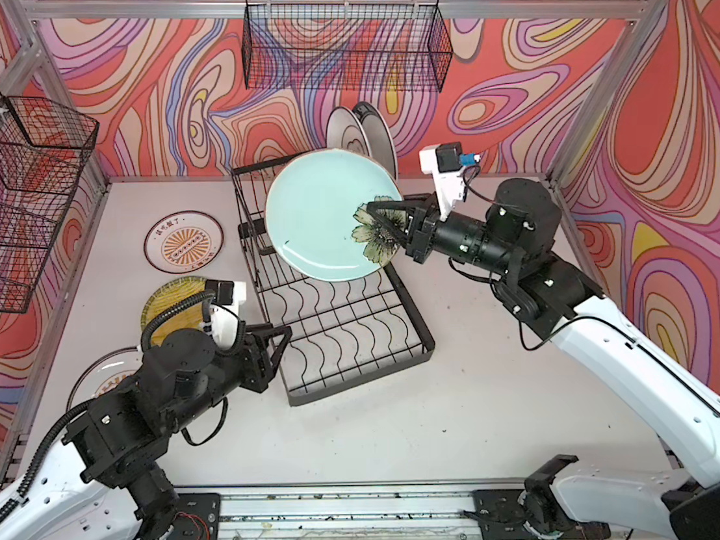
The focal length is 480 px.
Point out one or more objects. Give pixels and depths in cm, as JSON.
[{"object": "small orange sunburst plate", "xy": [180, 242], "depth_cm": 109.8}, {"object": "aluminium base rail", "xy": [385, 539], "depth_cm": 74.4}]
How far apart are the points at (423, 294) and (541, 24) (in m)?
0.600
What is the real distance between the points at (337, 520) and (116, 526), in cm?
34.5
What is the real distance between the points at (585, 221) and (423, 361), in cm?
59.0
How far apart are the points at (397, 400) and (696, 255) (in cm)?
57.3
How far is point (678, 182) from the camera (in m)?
0.857
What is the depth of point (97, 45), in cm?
98.6
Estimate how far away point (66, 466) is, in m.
0.475
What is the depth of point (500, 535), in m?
0.734
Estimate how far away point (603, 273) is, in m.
1.095
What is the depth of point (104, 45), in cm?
98.6
